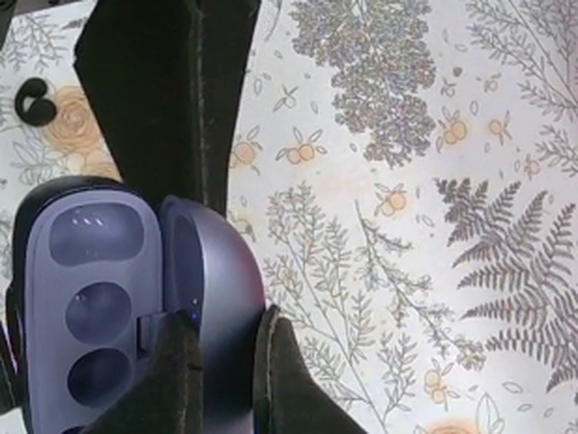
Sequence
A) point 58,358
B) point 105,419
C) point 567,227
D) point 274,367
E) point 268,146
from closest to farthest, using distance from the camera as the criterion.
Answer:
point 105,419 → point 274,367 → point 58,358 → point 268,146 → point 567,227

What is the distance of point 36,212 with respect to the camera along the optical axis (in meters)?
0.136

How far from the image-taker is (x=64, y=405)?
14.3cm

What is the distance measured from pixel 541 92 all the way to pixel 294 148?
16.3 cm

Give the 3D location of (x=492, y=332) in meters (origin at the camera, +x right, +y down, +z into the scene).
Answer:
(0.120, 0.068, 0.441)

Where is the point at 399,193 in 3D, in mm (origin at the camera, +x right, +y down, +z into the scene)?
(65, -14, 443)

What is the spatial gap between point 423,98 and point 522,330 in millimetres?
151

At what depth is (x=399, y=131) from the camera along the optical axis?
0.449 meters

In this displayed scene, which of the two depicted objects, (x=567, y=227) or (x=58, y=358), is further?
(x=567, y=227)

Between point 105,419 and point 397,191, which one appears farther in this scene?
point 397,191

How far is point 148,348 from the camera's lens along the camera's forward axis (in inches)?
5.90

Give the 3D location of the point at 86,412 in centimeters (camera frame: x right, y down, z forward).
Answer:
(-4.1, 4.0, 14.6)

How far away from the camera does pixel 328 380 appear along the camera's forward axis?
418mm

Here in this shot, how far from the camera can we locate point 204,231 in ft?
0.441

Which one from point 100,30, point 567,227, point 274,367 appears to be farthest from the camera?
point 567,227

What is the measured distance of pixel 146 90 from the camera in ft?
0.537

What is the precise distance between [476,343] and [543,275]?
0.196ft

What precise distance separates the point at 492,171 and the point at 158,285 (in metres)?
0.346

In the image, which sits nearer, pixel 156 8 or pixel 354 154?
pixel 156 8

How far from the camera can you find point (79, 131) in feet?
1.353

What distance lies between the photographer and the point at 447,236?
44.5 centimetres

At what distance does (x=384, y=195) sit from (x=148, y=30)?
0.985ft

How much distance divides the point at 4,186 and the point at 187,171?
275 millimetres
